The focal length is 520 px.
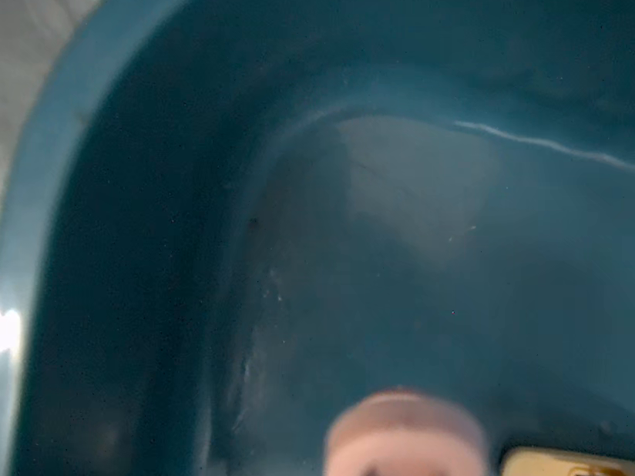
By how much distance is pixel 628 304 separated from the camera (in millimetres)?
125

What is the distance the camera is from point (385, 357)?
128 mm

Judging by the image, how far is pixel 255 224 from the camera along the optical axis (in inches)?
4.86

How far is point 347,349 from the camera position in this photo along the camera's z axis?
12.8 cm

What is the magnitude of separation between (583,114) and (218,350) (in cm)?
9.8

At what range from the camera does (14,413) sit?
6.4cm

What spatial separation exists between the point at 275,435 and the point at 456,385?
0.05 meters

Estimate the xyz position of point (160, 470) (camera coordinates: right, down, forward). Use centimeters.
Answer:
(-3.4, 4.9, 12.2)

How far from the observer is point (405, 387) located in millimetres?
129

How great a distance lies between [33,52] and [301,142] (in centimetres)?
5.8

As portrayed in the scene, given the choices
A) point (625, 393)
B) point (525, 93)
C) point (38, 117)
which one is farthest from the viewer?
point (625, 393)

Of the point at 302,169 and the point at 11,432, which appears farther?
the point at 302,169

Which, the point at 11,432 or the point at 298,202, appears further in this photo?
the point at 298,202

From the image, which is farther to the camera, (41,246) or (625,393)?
(625,393)

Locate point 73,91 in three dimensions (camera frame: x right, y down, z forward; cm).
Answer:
(-2.4, -1.4, 5.9)

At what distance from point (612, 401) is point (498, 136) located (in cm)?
7.5

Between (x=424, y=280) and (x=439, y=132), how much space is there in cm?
3.4

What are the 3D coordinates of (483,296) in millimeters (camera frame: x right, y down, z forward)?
(43, 14, 126)

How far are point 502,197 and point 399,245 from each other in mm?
28

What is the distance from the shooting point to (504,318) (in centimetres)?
12.6

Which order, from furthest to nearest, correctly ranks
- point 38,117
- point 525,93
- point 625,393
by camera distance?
point 625,393, point 525,93, point 38,117

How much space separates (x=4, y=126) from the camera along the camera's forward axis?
0.13m

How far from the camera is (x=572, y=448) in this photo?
0.13 meters
